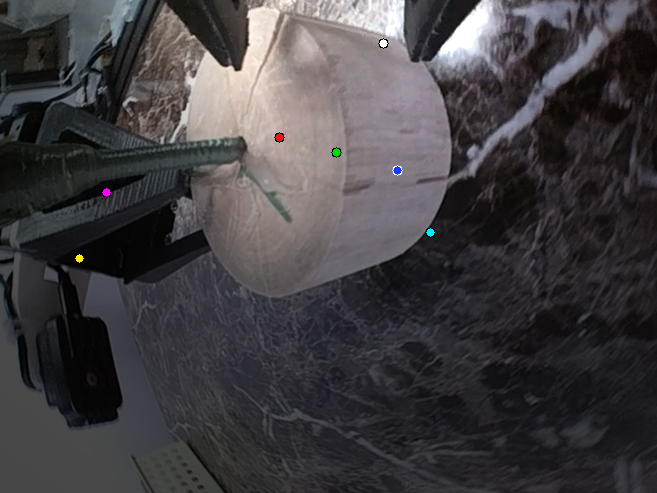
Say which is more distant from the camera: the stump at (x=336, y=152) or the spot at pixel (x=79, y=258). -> the spot at pixel (x=79, y=258)
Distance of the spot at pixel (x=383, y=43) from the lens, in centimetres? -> 10.9 centimetres
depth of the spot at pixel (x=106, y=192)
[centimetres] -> 14.0 centimetres
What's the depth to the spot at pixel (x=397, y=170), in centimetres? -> 10.5 centimetres
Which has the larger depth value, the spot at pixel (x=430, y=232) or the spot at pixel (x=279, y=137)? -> the spot at pixel (x=430, y=232)
